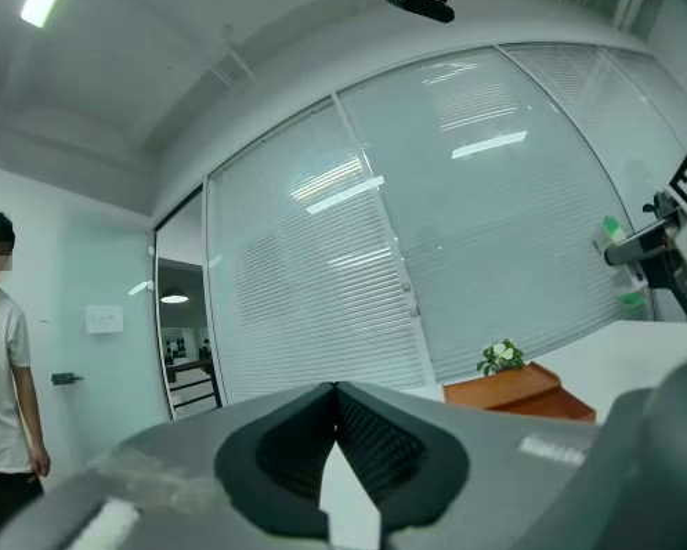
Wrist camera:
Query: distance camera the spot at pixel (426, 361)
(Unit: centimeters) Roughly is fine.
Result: 70
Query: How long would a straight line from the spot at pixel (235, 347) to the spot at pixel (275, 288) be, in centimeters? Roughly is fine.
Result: 43
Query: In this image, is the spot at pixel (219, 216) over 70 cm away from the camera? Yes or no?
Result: Yes
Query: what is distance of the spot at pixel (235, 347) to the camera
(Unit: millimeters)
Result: 1021
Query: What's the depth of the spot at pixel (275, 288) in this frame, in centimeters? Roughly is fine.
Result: 97
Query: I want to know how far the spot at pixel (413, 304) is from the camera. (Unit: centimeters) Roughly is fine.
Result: 74
